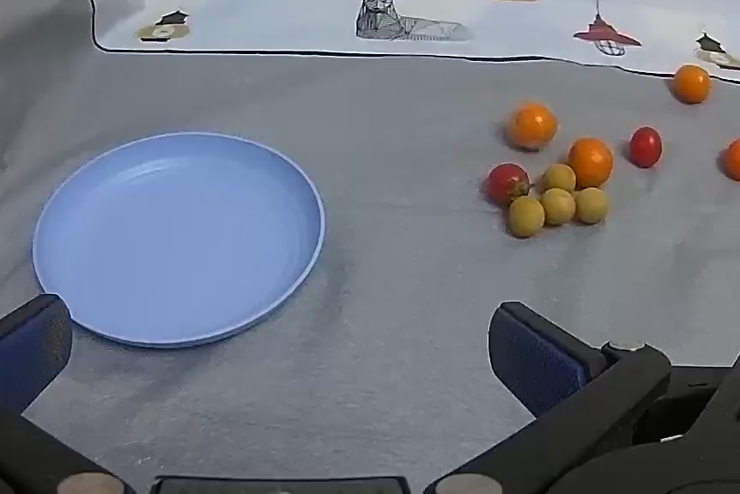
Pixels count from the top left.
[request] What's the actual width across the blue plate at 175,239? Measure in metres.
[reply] Approximately 0.194 m
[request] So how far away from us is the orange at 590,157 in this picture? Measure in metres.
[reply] Approximately 0.439 m
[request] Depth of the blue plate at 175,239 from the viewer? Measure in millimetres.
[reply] Approximately 432 mm
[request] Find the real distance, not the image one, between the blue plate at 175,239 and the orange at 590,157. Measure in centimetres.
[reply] Approximately 30.6 cm
